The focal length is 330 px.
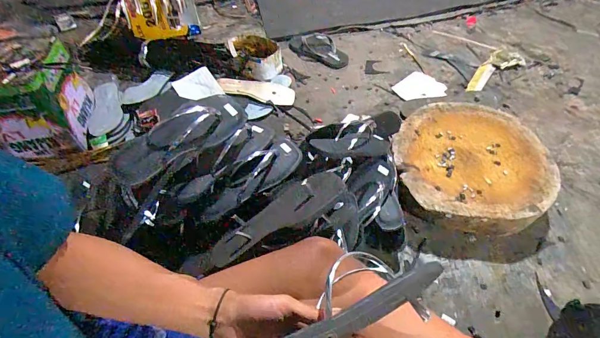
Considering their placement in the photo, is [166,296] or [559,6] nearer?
[166,296]

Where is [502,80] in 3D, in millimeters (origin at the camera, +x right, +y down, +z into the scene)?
(682, -300, 1124)

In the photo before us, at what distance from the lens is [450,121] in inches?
34.02

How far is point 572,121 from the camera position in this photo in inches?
42.49

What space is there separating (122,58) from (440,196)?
1.225m

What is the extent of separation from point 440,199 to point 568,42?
3.995 feet

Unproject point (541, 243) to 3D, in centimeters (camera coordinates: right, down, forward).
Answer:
(51.4, 15.9, 70.7)

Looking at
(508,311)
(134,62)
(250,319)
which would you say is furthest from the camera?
(134,62)

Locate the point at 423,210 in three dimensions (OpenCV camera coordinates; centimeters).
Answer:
(26.0, 8.8, 70.1)

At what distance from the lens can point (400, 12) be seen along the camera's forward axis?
2.325 metres

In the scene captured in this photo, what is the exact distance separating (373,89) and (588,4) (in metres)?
1.183

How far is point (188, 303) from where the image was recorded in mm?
365

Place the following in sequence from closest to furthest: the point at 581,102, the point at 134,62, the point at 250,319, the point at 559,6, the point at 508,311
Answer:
1. the point at 250,319
2. the point at 508,311
3. the point at 581,102
4. the point at 134,62
5. the point at 559,6

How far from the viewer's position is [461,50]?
4.223ft

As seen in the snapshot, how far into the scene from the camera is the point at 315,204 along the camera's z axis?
0.629m

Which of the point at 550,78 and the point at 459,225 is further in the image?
the point at 550,78

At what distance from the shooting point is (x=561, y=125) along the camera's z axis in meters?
1.079

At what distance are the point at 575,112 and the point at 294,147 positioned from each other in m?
1.012

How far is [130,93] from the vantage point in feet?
3.766

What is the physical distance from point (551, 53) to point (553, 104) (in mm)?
460

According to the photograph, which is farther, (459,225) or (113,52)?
(113,52)

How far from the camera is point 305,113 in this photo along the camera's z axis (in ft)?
3.517

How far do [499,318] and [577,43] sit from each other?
4.416 ft
